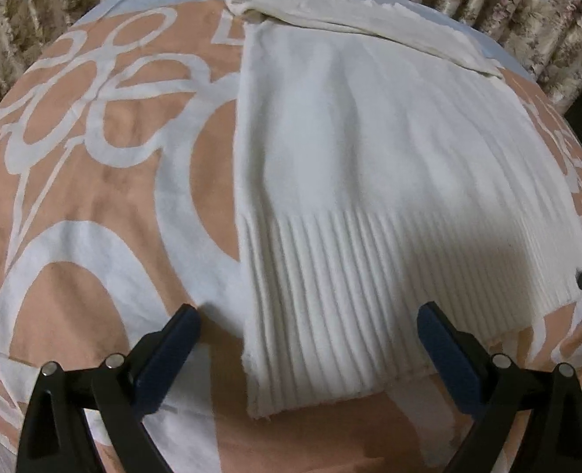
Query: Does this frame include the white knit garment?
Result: Yes
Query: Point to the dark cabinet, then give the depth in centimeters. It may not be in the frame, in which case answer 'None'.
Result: None
